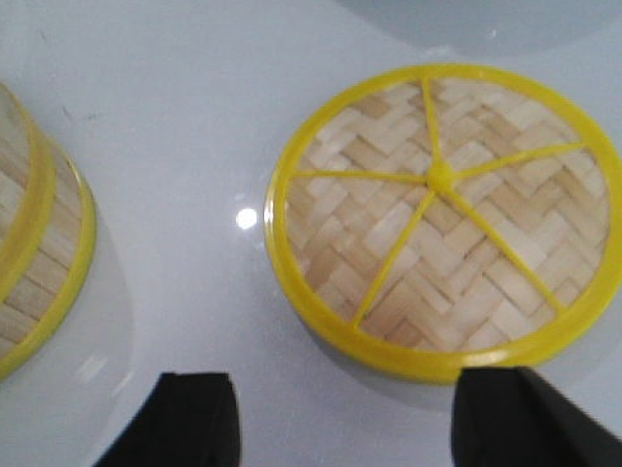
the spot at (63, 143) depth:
18.8 inches
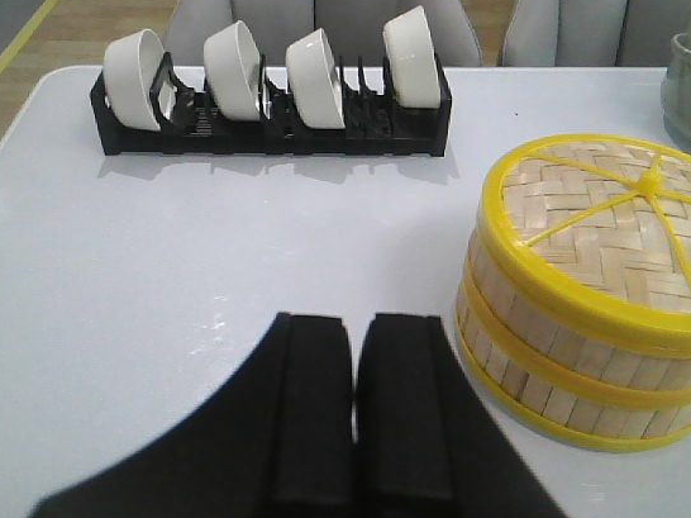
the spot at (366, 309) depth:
22.2 inches
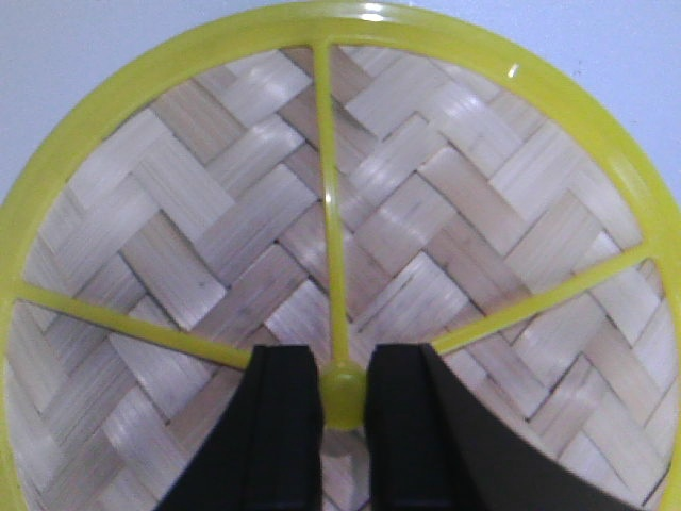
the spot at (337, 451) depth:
5.1 inches
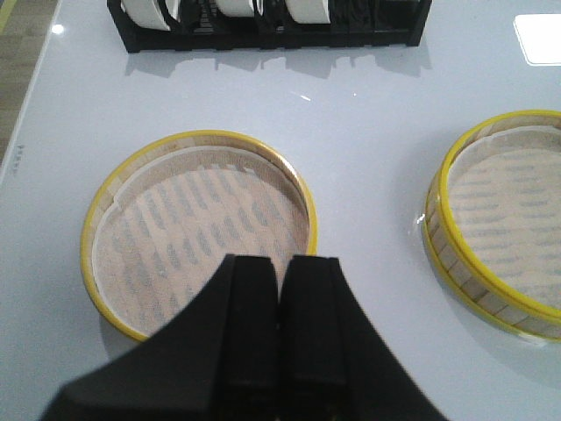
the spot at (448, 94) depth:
21.4 inches
